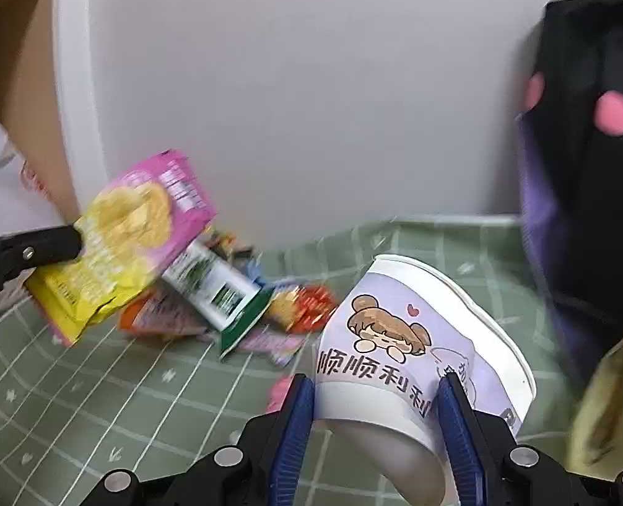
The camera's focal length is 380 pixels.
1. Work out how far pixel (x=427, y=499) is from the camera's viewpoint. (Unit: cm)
11.5
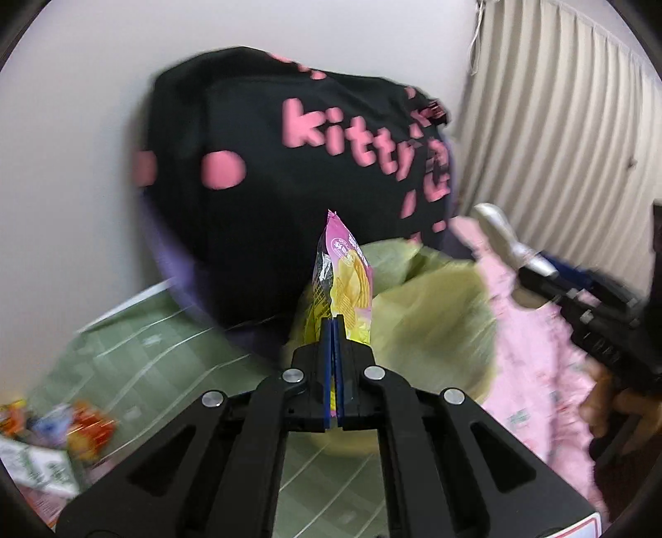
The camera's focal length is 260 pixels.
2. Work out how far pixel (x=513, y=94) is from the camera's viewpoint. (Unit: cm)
108.1
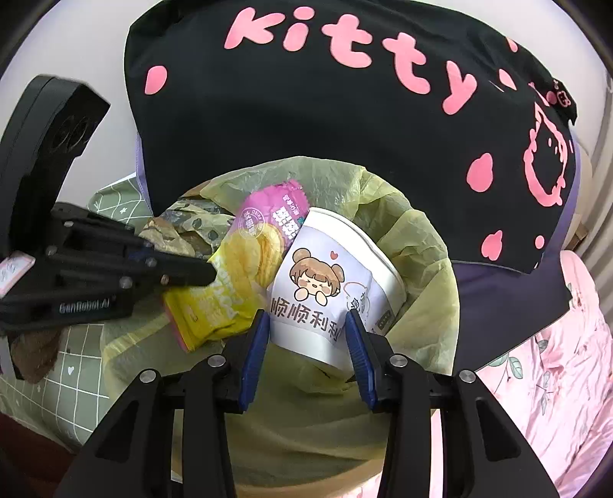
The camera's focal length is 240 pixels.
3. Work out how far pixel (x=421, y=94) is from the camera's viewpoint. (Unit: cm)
17.9
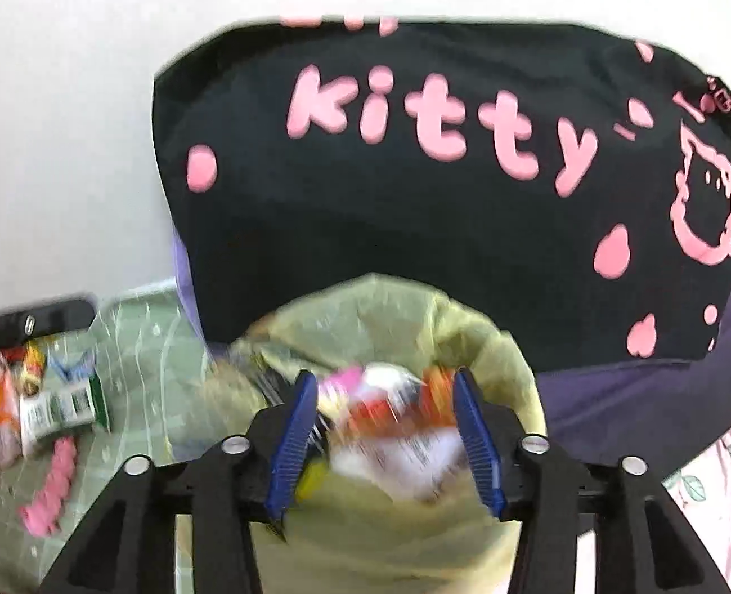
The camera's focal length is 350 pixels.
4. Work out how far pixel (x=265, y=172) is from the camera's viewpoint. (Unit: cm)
25.9
